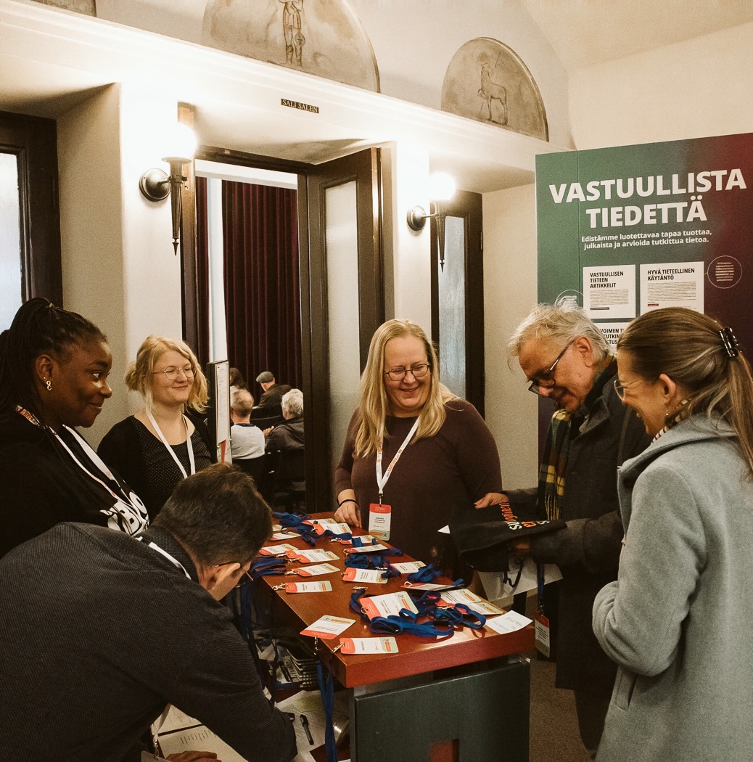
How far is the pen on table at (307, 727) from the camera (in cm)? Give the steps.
Endpoints: (302, 713), (311, 745)
Physical span ≈ 8.1 cm
Apparent span = √((311 − 302)² + (745 − 713)²) = 33 px
Focal length ≈ 720 px
Distance from the camera = focal length × physical span ÷ apparent span = 720 × 8.1 ÷ 33 = 176.7 cm
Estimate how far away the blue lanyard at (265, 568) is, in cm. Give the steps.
Endpoints: (248, 573), (286, 566)
Physical span ≈ 11.0 cm
Apparent span = √((286 − 248)² + (573 − 566)²) = 39 px
Distance from the camera = focal length × physical span ÷ apparent span = 720 × 11.0 ÷ 39 = 203.1 cm
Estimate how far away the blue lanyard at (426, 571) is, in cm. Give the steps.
Endpoints: (408, 581), (438, 567)
Physical span ≈ 9.0 cm
Apparent span = √((438 − 408)² + (581 − 567)²) = 33 px
Distance from the camera = focal length × physical span ÷ apparent span = 720 × 9.0 ÷ 33 = 196.4 cm
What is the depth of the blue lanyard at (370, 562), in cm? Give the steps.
Endpoints: (346, 555), (402, 554)
Physical span ≈ 16.3 cm
Apparent span = √((402 − 346)² + (555 − 554)²) = 56 px
Distance from the camera = focal length × physical span ÷ apparent span = 720 × 16.3 ÷ 56 = 209.6 cm
